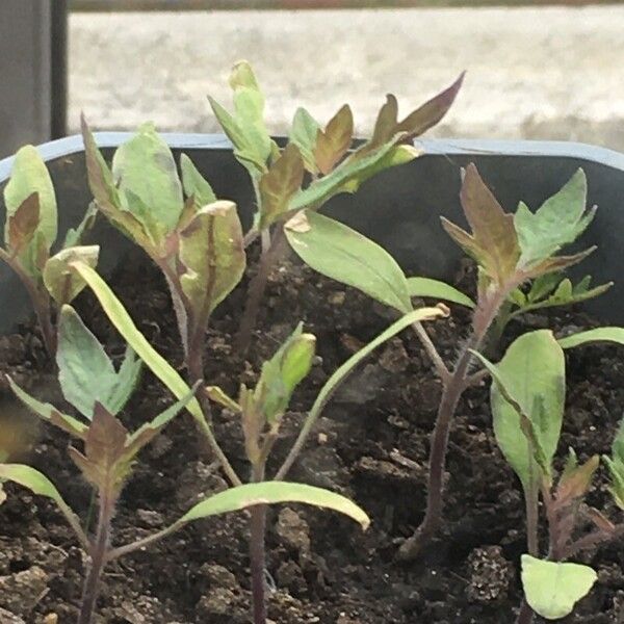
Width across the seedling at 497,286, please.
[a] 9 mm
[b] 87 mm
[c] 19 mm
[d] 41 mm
d
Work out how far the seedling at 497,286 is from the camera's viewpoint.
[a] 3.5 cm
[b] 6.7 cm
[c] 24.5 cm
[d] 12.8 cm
c
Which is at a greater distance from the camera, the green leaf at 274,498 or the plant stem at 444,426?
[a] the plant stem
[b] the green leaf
a
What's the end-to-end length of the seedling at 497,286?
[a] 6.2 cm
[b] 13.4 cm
a
